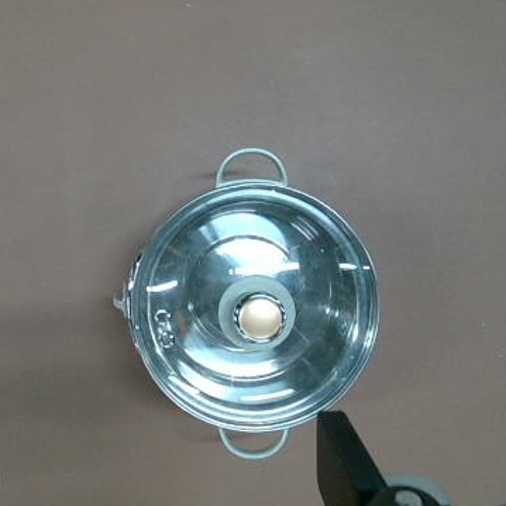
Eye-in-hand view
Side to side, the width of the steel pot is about 247 mm.
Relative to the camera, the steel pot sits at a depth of 478 mm.
